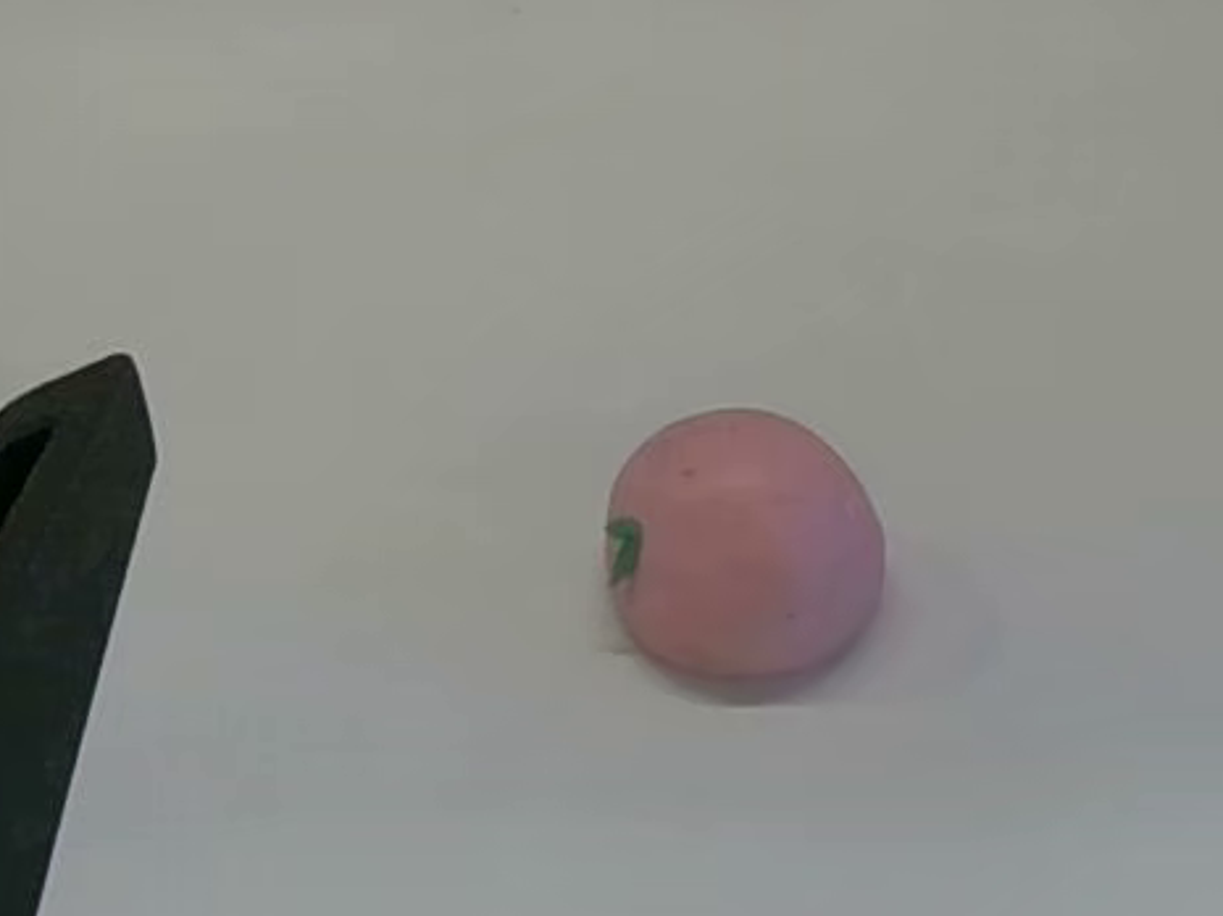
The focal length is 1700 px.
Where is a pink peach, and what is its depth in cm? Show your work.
Pixel: (745, 525)
Edges: (611, 544), (882, 544)
Size in pixels = 882 - 611 = 271 px
Actual size ≈ 5.7 cm
Distance = focal length * actual size / size in pixels = 1700 * 5.7 / 271 = 35.8 cm
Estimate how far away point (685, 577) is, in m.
0.35
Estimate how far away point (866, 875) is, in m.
0.33
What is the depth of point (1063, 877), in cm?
33.3
